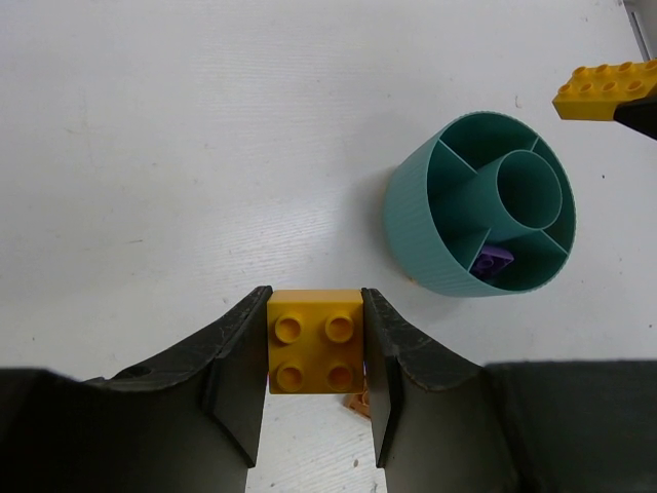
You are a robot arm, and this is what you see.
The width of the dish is 16.4 cm.
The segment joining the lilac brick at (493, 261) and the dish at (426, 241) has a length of 6.4 cm.
